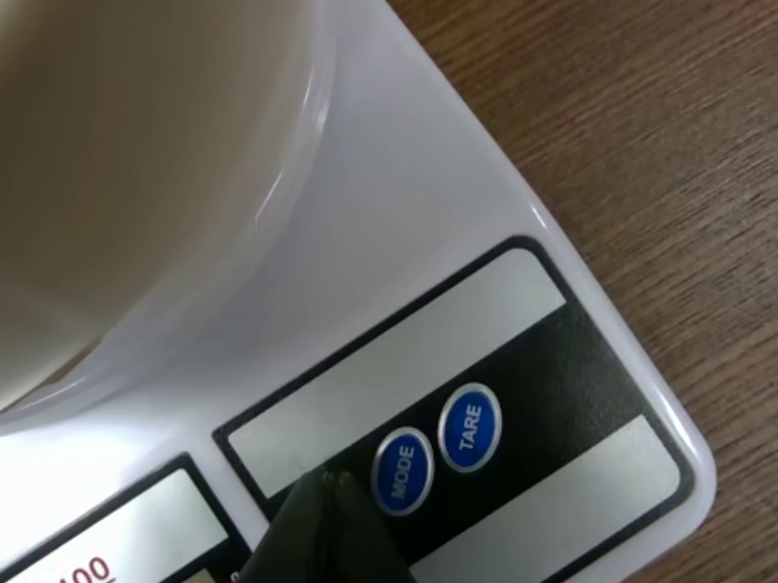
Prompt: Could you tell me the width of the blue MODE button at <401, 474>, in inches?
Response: 0.4 inches

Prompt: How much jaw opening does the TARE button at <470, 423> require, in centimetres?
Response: 1.1 centimetres

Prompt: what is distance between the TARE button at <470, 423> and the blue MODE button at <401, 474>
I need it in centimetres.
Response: 1.5 centimetres

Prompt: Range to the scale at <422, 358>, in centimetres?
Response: 9.9 centimetres

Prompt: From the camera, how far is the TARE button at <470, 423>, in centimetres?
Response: 9.8 centimetres

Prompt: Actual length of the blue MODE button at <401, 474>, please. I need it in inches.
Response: 0.6 inches

